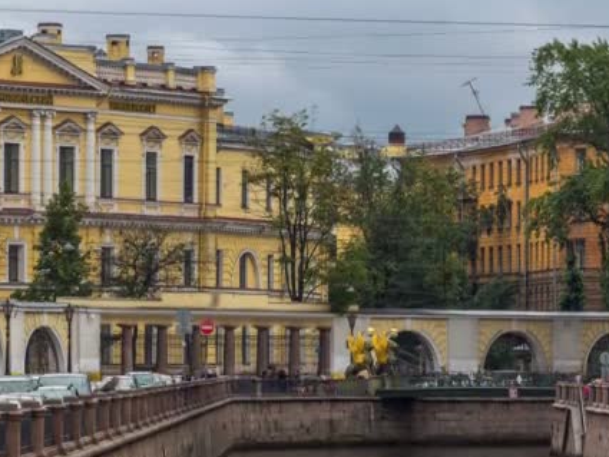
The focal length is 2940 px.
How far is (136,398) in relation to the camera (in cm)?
5975

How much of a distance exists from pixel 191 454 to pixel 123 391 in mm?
13188

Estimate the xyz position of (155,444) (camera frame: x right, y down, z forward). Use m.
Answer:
(-3.08, 4.47, 60.81)

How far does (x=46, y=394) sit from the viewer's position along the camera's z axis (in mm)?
60548

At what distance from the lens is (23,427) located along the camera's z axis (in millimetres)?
42036

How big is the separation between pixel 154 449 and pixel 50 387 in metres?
6.41

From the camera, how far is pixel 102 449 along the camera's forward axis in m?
49.2

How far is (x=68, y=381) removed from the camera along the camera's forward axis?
69.8m

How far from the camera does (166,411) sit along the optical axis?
223ft

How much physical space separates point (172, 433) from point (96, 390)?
382 cm

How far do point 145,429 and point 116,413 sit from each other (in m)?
3.40

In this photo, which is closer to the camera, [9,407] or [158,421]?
[9,407]

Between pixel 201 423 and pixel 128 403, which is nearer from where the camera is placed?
pixel 128 403

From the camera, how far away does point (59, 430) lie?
45.5 meters

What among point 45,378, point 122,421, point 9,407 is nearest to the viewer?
point 9,407

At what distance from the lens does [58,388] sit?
64486mm

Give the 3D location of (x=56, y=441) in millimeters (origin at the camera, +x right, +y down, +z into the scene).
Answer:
(-3816, 3287, 45315)

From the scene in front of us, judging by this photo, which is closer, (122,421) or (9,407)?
(9,407)

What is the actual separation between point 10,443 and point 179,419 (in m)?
27.7

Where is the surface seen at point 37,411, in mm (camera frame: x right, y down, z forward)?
(-3907, 2689, 43160)

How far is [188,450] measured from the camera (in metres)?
71.8

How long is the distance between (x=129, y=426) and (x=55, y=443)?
1155 centimetres

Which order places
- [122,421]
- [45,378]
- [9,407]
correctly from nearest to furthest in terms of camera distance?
[9,407] < [122,421] < [45,378]
